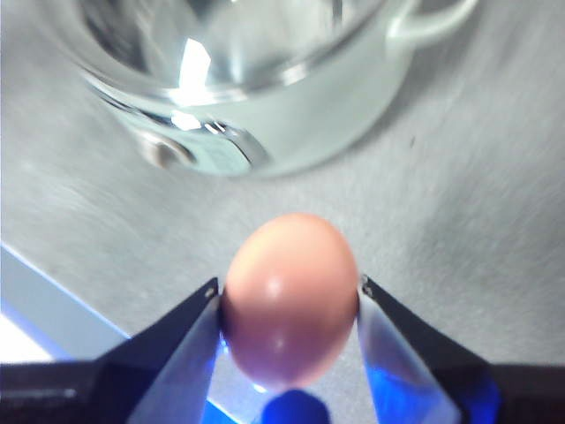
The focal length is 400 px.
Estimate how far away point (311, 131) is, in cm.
25.8
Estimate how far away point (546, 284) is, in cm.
28.8
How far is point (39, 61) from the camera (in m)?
0.414
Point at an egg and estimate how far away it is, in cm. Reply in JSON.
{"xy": [289, 296], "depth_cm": 11.0}
